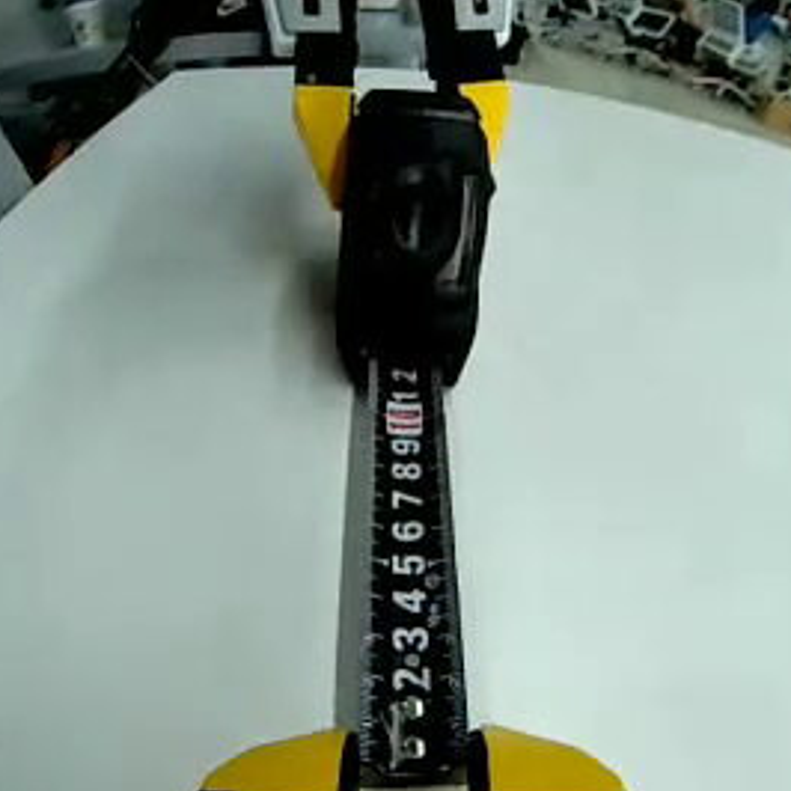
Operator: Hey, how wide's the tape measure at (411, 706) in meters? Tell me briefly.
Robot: Approximately 0.021 m.
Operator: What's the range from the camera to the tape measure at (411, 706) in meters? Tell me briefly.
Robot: 0.124 m.
